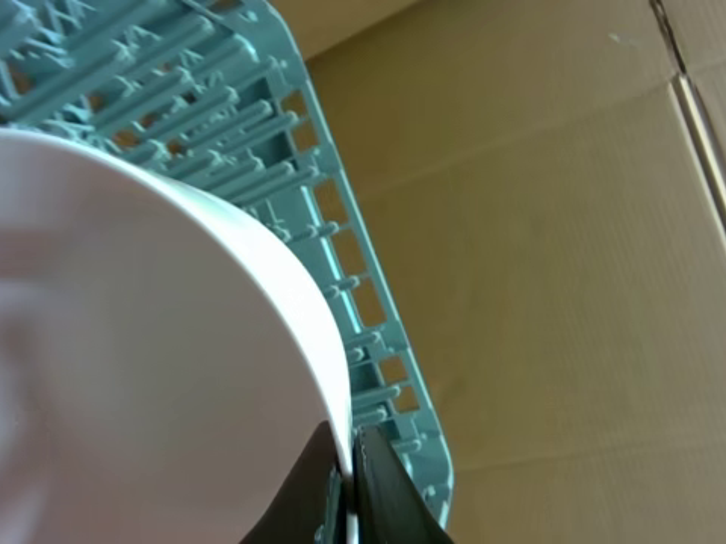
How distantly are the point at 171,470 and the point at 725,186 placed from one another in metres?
0.59

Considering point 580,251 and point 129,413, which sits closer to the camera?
point 129,413

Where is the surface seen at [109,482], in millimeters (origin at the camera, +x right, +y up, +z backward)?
(-71, -59, -134)

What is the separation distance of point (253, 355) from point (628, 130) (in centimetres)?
58.6

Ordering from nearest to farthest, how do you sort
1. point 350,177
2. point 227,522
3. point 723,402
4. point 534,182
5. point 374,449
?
point 374,449, point 227,522, point 723,402, point 534,182, point 350,177

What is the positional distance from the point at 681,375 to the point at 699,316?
65mm

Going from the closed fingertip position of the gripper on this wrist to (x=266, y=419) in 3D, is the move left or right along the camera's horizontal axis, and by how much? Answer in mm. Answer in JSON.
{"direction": "left", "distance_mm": 21}

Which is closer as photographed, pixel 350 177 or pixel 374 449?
pixel 374 449

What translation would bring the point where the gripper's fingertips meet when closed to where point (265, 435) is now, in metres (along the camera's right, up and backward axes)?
(-0.022, -0.008, -0.030)

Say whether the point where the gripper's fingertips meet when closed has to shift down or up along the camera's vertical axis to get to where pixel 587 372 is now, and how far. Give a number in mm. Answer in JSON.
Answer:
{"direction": "down", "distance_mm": 78}

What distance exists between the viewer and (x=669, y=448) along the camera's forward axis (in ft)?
1.73

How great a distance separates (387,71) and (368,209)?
0.19 metres

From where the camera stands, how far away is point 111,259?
0.394 feet

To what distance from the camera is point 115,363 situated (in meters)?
0.13

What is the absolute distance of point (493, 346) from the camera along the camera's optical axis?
60.2 cm

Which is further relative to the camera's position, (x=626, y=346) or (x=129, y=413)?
(x=626, y=346)

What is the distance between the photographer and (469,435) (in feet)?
1.98

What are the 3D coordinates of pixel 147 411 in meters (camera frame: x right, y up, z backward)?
(-0.060, -0.039, -0.134)

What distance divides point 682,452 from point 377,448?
576 millimetres

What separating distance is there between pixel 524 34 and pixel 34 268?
2.084 feet

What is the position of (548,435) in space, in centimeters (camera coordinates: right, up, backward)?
(21.2, -18.9, -57.1)

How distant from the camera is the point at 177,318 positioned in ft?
0.41

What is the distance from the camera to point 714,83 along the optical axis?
531 mm

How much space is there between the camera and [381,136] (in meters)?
0.67

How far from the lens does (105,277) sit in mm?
123

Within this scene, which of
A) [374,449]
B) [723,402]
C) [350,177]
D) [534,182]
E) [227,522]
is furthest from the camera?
[350,177]

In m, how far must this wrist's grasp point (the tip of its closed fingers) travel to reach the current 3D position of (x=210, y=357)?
0.05
